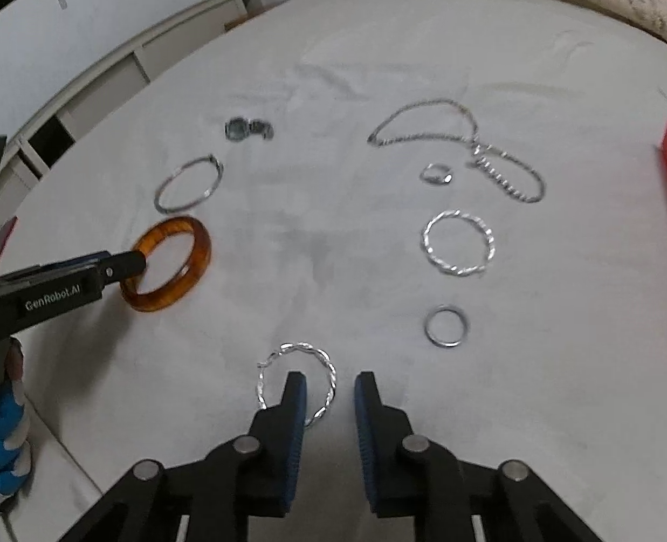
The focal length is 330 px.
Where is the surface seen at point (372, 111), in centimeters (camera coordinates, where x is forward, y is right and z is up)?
(25.5, 3.3, 13.5)

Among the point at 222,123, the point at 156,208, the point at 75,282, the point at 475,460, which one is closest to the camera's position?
the point at 475,460

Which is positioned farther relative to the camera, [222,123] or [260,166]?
[222,123]

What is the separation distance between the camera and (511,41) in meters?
0.332

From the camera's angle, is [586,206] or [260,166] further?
[260,166]

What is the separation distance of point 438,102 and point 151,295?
26.3cm

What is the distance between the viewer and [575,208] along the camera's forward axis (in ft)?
0.517

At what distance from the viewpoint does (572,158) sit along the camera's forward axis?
0.181 metres

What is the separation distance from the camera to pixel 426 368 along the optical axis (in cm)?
13.0

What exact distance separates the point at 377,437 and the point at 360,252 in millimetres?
106

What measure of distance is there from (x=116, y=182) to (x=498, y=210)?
37.8 cm

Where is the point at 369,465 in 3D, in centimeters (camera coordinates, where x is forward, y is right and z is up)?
(7.5, 1.0, -5.0)

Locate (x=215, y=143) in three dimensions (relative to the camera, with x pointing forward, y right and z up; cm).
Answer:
(28.9, -11.2, 12.4)

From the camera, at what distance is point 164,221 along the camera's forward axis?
8.83 inches

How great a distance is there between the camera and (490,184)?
18.1cm

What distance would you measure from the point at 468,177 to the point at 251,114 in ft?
0.751

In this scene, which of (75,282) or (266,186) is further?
(266,186)

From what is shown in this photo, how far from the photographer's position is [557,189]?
169 millimetres

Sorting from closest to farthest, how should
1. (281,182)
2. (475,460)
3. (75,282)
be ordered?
1. (475,460)
2. (75,282)
3. (281,182)

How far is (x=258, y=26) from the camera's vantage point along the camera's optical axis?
70.8 cm

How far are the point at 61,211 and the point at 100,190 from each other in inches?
3.85

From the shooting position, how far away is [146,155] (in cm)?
32.8

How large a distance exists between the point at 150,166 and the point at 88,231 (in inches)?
3.78
